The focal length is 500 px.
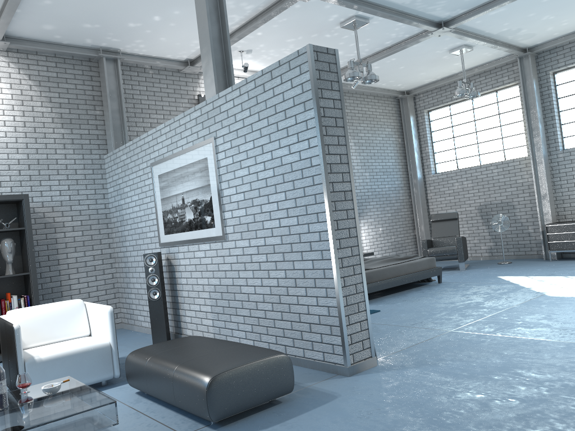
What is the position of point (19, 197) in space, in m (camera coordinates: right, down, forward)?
(-3.19, -0.21, 5.93)

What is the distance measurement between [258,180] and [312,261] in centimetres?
93

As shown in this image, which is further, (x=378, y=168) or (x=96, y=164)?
(x=378, y=168)

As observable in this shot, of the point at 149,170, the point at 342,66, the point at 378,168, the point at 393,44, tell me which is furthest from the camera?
the point at 378,168

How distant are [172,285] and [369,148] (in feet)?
21.1

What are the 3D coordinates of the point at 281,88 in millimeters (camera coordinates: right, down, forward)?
(-48, -1025, 4031)

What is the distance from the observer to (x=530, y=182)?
9746 millimetres

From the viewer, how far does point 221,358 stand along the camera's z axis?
3.23 metres

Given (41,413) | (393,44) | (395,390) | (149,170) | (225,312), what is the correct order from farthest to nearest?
(393,44), (149,170), (225,312), (395,390), (41,413)

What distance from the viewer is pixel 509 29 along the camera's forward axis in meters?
8.26

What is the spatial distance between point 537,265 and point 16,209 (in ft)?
26.8

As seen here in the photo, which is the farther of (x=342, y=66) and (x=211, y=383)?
(x=342, y=66)

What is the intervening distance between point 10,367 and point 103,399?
1682mm

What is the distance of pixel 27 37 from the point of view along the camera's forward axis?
648cm

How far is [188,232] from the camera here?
212 inches

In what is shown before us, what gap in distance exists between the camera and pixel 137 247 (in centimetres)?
651

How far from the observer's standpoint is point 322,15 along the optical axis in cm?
686

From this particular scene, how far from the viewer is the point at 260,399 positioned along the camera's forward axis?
123 inches

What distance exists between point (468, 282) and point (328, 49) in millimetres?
5073

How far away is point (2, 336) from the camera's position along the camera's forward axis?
426 cm

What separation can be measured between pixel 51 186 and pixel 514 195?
8.42 metres

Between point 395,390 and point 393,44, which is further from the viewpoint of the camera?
point 393,44

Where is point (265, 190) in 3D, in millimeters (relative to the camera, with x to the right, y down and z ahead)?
(-191, -216, 4299)
